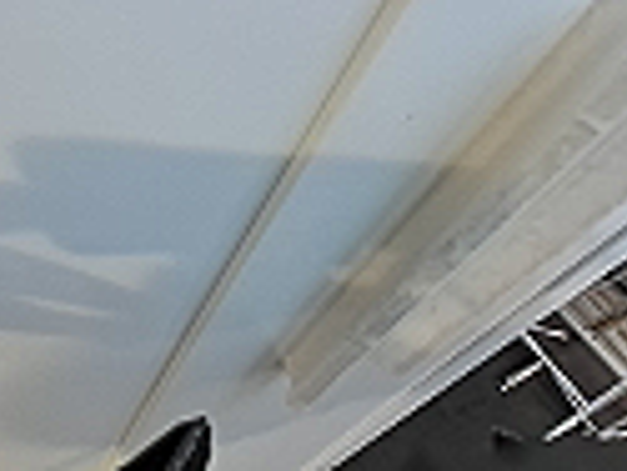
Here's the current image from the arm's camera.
Can you tell if the spot at x=428, y=27 is closer to the camera than the spot at x=147, y=27? (yes/no) no
How far into the scene is the spot at x=2, y=137, counting from the camera? Don't use digits. four inches
Would you say the spot at x=142, y=22 is behind the spot at x=378, y=97, depth-wise, from the camera's view? (yes/no) no
How far is the spot at x=147, y=27 located from the spot at x=27, y=92? Don't use digits. one inch
